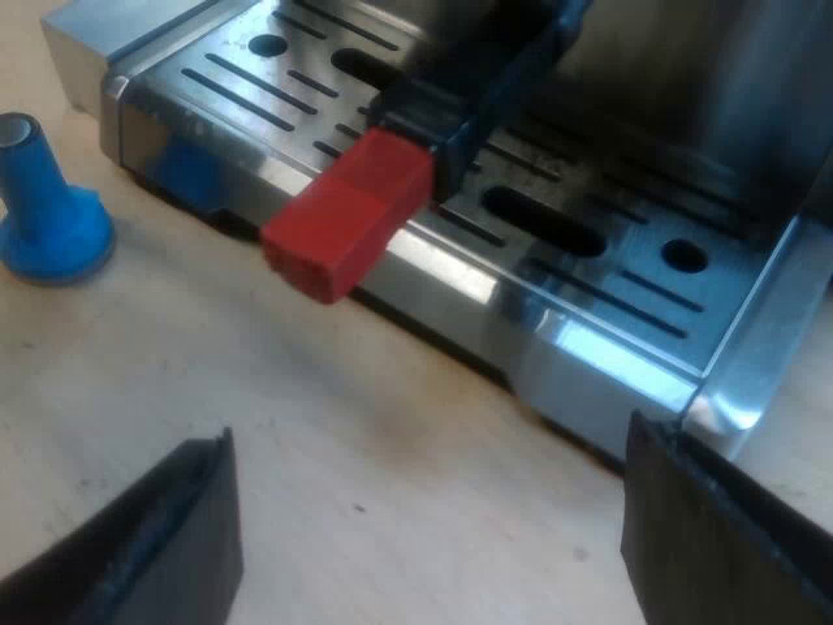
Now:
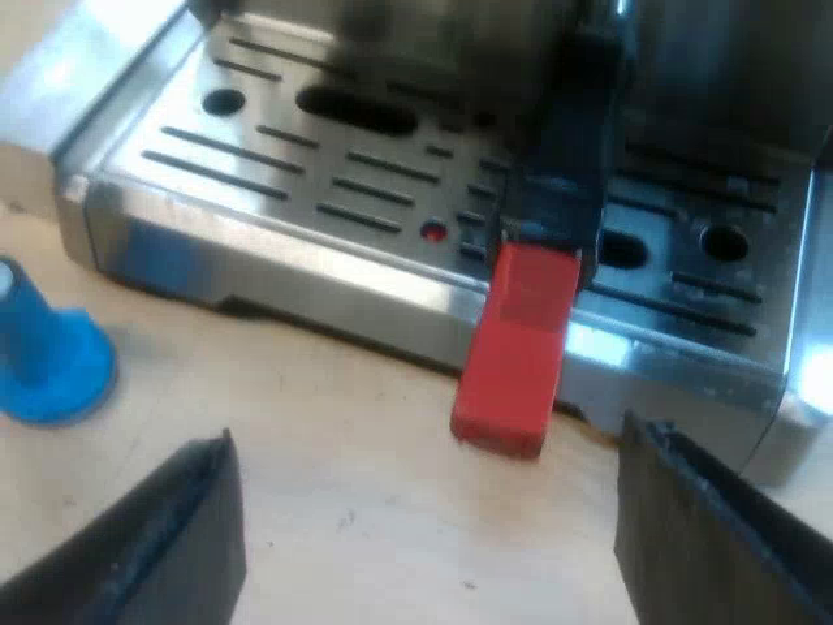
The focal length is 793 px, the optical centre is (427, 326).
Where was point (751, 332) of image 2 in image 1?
[683, 335]
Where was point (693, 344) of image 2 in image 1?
[621, 332]
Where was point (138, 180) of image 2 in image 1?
[171, 90]
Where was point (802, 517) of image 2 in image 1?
hidden
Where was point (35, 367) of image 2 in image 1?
[35, 223]
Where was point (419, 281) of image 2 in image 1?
hidden
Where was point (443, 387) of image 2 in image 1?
[395, 337]
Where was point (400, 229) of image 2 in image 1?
hidden
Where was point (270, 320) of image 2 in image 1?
[258, 246]
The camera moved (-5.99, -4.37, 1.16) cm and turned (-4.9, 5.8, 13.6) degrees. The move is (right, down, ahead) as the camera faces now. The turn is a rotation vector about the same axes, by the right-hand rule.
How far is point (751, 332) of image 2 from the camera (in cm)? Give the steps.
Same point in image 1: (683, 335)
Lens distortion: small
Without the rotation = (683, 335) rotated by (4.9, -5.8, -13.6) degrees = (586, 218)
Parallax in x = 586 - 751 = -165 px
Pixels from centre = 586 - 427 = 159 px
Depth = (focal length · move right - pixels from centre · move ahead) / parallax = (793 · (-5.99) - 159 · 1.16) / (-165) = (-4750.07 - 184.44) / (-165) = -4934.51 / (-165) = 29.9 cm
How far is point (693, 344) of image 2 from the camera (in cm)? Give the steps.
Same point in image 1: (621, 332)
Lens distortion: small
Without the rotation = (621, 332) rotated by (4.9, -5.8, -13.6) degrees = (527, 229)
Parallax in x = 527 - 693 = -166 px
Pixels from centre = 527 - 427 = 100 px
Depth = (focal length · move right - pixels from centre · move ahead) / parallax = (793 · (-5.99) - 100 · 1.16) / (-166) = (-4750.07 - 116) / (-166) = -4866.07 / (-166) = 29.3 cm
